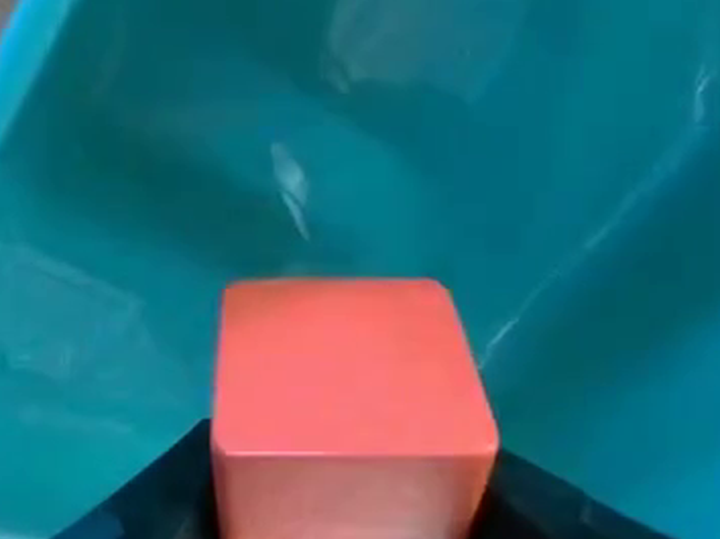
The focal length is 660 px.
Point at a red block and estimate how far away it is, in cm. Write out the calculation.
Pixel: (350, 452)
Endpoints: (214, 486), (485, 486)
Size in the image = 485 - 214 = 271 px
Physical size ≈ 3.1 cm
Depth = focal length × physical size / size in the image = 660 × 3.1 / 271 = 7.5 cm
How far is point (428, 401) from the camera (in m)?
0.08
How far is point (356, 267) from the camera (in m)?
0.13
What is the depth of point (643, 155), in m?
0.14
